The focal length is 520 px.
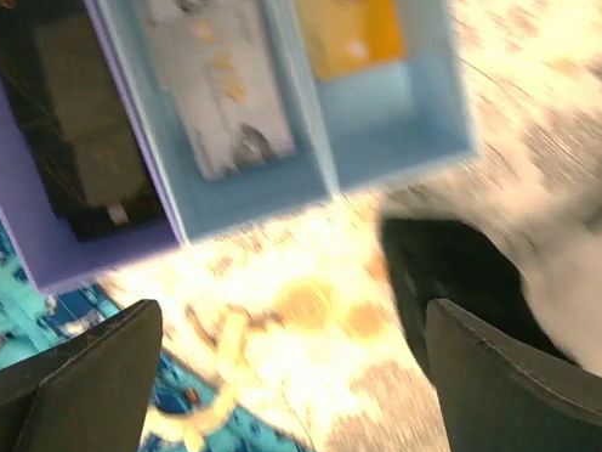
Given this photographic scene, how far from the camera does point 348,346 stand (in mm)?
344

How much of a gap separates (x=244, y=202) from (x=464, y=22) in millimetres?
168

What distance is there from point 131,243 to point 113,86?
0.08m

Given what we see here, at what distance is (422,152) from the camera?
272mm

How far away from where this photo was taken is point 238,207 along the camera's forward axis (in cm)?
26.6

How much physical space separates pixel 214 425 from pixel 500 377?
269mm

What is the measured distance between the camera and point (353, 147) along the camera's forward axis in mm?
309

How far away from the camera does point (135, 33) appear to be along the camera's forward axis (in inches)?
10.62

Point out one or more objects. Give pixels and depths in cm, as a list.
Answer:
- blue tray (96, 259): 26.1 cm
- whitish-grey credit card (211, 55): 28.4 cm

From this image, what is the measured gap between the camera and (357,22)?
294mm

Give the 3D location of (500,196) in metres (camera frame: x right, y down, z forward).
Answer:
(0.127, -0.019, 0.332)

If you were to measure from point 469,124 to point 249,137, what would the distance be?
11.9 cm

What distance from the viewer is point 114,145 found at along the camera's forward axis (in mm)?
277

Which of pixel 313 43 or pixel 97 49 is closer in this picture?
pixel 97 49

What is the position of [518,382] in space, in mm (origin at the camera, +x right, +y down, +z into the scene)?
(36, 26, 86)

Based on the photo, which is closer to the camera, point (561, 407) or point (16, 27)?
point (561, 407)

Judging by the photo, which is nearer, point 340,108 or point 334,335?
point 340,108

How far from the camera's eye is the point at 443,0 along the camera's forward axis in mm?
239
